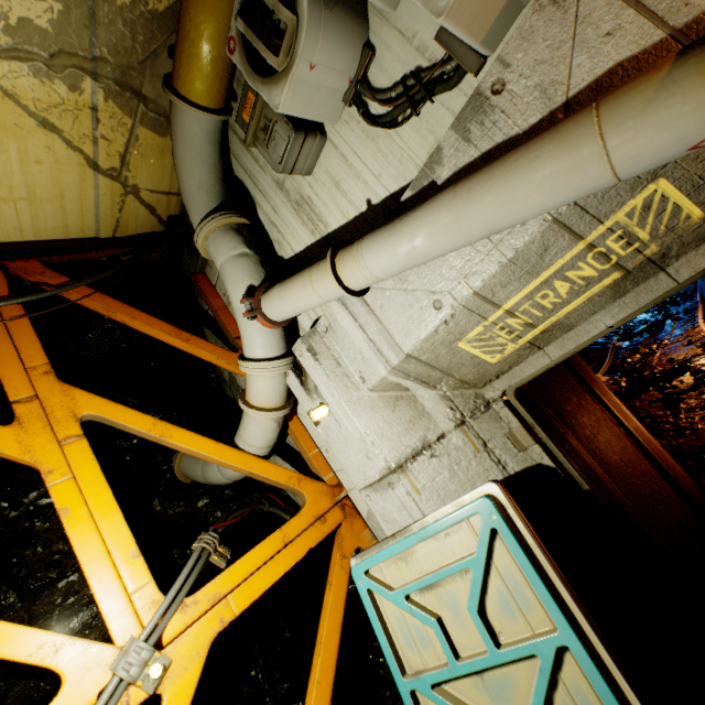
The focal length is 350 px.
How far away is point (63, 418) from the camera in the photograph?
11.5 ft

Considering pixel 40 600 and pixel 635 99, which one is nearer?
pixel 635 99

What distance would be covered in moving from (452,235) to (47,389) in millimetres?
4102

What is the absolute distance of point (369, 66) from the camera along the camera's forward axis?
269cm

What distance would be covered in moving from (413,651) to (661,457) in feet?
10.7

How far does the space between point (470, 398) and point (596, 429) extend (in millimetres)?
1524

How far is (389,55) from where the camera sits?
2.57m

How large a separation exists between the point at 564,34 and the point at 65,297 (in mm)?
5311

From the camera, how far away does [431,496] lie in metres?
3.12

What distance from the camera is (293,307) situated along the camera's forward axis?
327 centimetres

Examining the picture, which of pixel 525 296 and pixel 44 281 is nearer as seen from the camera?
pixel 525 296

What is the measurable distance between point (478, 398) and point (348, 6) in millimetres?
3102

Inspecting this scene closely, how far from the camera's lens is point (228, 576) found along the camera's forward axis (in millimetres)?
3432

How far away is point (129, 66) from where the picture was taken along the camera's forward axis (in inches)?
139

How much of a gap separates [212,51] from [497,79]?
2579mm

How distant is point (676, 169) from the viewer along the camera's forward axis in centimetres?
170

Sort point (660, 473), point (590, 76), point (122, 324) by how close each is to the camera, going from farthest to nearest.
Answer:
point (122, 324), point (660, 473), point (590, 76)

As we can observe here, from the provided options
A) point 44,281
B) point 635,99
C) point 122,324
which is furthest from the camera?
point 122,324

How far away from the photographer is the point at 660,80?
1.28 meters

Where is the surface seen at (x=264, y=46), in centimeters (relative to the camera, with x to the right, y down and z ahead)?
(-61, -213, 245)

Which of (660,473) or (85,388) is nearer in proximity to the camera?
(660,473)

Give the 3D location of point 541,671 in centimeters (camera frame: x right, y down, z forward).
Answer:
(120, 202, 224)

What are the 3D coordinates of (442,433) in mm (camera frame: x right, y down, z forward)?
(804, 725, 3158)
